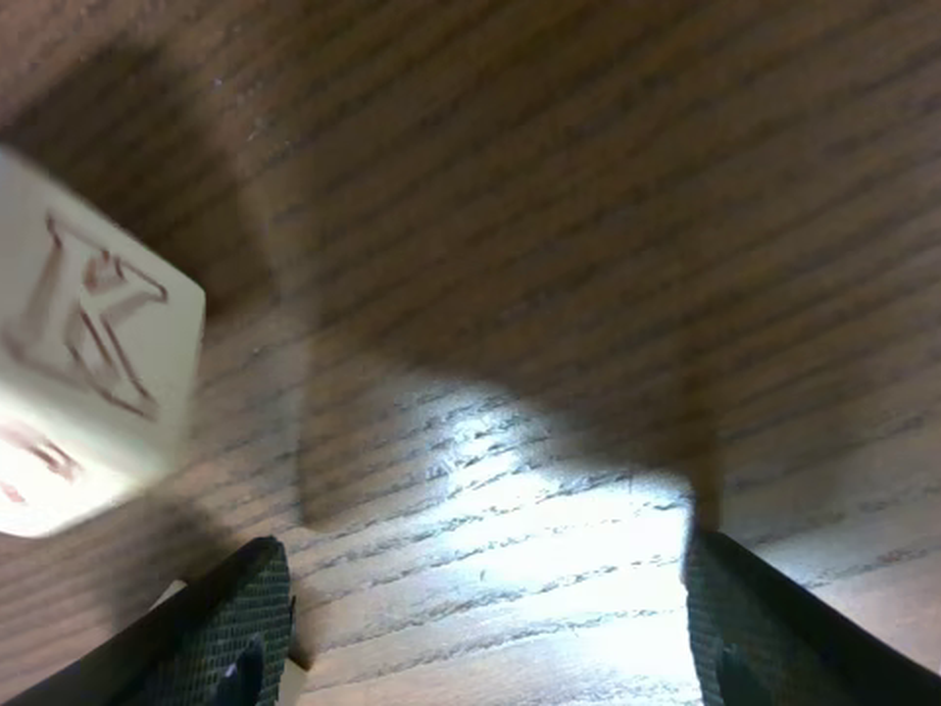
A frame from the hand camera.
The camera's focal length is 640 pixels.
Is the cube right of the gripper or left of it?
From what I can see, left.
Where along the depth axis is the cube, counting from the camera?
Roughly 63 millimeters.
